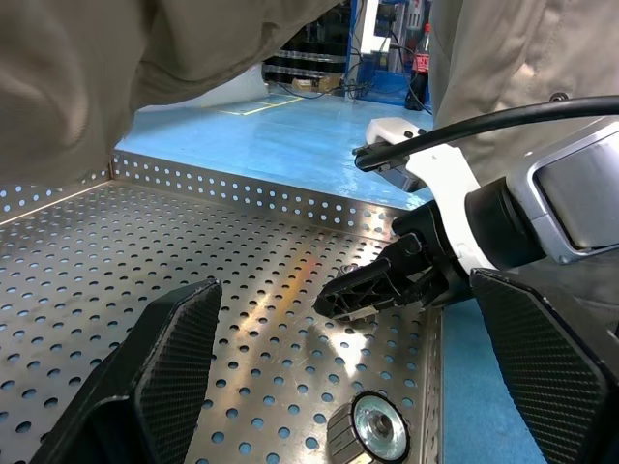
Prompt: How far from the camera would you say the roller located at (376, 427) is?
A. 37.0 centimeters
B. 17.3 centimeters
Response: B

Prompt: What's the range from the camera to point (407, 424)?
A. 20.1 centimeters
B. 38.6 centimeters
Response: A

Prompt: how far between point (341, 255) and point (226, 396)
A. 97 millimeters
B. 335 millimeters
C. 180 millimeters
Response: C

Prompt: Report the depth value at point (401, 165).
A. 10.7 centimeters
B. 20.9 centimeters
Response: B

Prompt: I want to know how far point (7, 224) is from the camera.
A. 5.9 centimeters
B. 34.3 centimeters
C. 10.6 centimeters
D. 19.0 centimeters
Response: B

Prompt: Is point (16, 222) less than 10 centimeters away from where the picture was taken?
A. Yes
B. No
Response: B

